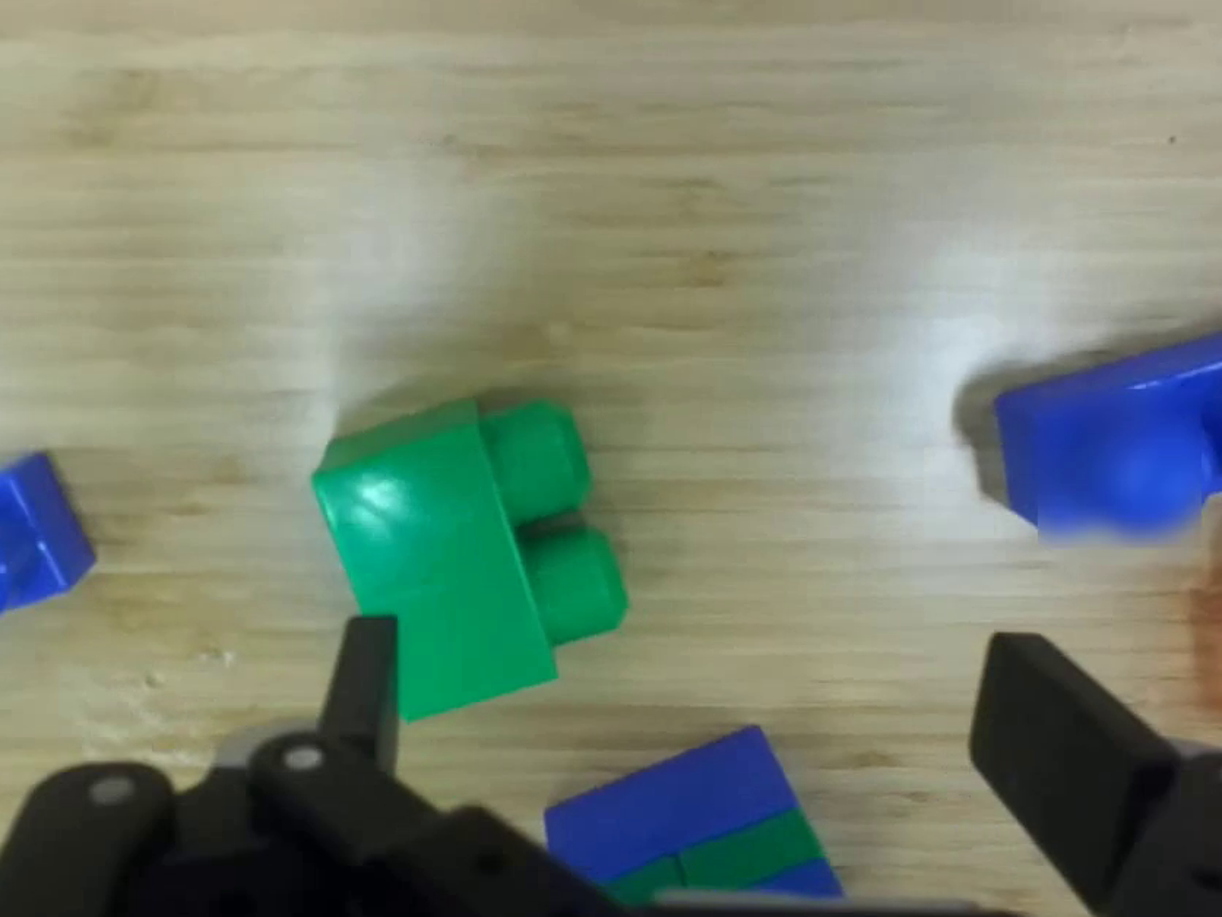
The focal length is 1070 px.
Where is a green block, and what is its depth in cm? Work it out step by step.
Position in the image: (772, 846)
Edges: (686, 879), (813, 832)
Span in pixels = √((813 - 686)² + (879 - 832)²) = 135 px
Real span ≈ 3.2 cm
Depth = focal length · real span / span in pixels = 1070 · 3.2 / 135 = 25.4 cm
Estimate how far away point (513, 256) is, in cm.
24.7
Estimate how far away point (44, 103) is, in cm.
23.3
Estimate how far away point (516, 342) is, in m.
0.254
